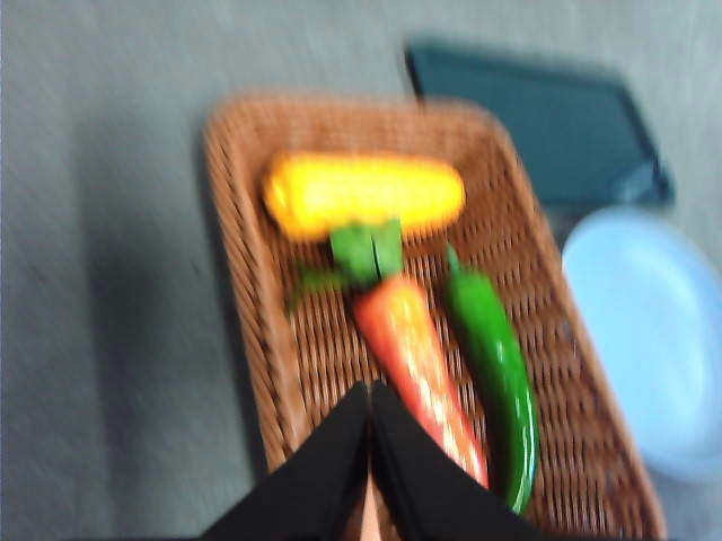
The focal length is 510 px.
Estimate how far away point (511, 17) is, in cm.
51.6
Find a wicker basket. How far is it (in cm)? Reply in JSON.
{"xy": [592, 489], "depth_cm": 29.2}
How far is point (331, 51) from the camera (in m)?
0.398
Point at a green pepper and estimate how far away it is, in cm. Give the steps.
Pixel: (482, 327)
Endpoints: (470, 270), (527, 500)
Apparent size = √((527 - 470)² + (500 - 270)²) = 237 px
Real size ≈ 13.4 cm
Distance = focal length · real size / apparent size = 510 · 13.4 / 237 = 28.8 cm
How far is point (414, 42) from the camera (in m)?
0.437
